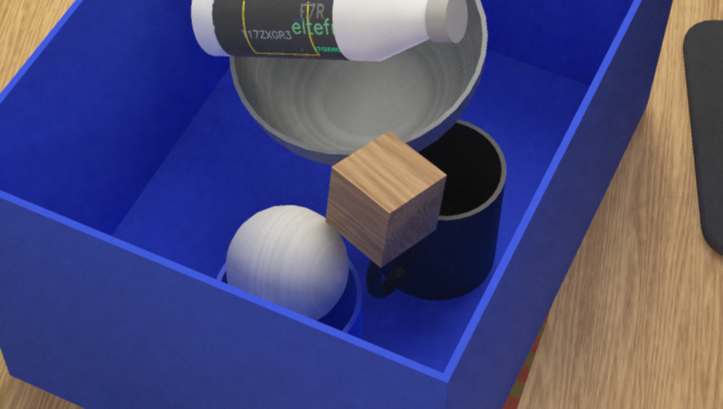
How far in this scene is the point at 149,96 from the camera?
104.7cm

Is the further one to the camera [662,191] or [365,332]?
[662,191]

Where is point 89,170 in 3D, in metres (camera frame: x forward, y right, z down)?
(1.002, -0.176, -0.022)

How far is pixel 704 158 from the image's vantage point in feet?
3.634

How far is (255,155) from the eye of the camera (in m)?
1.116

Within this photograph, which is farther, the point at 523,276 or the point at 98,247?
the point at 523,276

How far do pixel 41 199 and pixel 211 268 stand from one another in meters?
0.149

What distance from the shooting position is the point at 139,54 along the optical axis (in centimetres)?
100.8

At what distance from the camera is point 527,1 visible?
3.667 ft

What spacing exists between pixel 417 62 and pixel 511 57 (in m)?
0.167

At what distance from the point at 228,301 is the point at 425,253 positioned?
0.232 metres

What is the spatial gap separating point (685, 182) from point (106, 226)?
411 mm

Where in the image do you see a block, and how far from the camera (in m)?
[384,198], 0.855 m

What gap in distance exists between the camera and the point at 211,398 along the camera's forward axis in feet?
2.942

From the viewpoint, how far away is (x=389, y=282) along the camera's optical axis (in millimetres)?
1018

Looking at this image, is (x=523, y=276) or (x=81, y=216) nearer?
(x=523, y=276)

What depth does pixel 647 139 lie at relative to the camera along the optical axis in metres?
1.131

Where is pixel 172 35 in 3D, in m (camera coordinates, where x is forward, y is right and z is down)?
(1.046, -0.128, -0.115)
